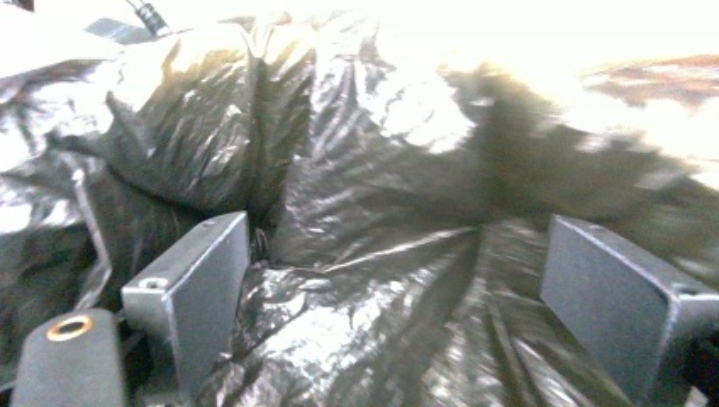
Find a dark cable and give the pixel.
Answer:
(146, 12)

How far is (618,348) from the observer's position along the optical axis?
0.242 ft

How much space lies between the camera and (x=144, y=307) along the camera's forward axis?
0.203 feet

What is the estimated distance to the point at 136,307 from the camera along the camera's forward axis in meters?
0.062
